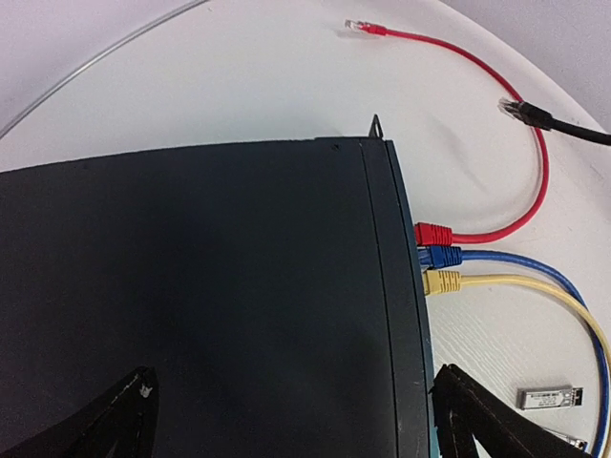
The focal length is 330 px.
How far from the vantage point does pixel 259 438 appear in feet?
0.393

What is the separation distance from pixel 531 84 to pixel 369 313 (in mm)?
334

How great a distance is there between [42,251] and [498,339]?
0.287m

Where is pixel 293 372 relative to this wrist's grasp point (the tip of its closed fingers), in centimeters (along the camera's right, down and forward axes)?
(-0.1, 1.2, 3.9)

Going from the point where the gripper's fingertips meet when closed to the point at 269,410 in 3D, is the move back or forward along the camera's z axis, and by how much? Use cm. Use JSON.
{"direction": "forward", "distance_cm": 3.2}

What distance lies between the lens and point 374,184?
0.170 meters

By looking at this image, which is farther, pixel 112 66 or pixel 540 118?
pixel 112 66

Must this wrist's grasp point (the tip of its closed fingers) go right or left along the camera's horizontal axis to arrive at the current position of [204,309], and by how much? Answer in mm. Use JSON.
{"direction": "left", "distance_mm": 41}

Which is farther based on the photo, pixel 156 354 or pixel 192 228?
pixel 192 228

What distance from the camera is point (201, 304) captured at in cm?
14.3

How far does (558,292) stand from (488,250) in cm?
7.2

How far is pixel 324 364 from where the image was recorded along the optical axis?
0.440 ft

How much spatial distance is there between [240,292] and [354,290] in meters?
0.053

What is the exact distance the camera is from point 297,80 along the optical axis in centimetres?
26.2

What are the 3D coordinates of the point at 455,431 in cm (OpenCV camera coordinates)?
(4.9, 6.3, 7.7)

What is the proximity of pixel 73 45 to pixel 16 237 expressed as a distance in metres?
0.267

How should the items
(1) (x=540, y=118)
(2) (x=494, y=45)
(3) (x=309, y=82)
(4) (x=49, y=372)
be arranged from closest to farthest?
(4) (x=49, y=372), (1) (x=540, y=118), (3) (x=309, y=82), (2) (x=494, y=45)

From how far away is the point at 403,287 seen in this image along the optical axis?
148mm

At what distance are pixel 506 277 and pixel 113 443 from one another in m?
0.233

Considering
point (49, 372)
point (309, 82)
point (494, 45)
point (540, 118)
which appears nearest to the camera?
point (49, 372)

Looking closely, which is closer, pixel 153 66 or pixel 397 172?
pixel 397 172

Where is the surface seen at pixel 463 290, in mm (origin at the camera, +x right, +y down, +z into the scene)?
(109, 44, 191)

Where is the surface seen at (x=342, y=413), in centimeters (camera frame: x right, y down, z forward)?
(2.0, 8.3, 12.5)

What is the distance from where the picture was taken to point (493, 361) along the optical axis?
171 millimetres

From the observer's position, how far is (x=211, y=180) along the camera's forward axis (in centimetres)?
16.9

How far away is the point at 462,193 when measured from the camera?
0.220m

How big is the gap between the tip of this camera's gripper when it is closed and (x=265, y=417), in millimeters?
46
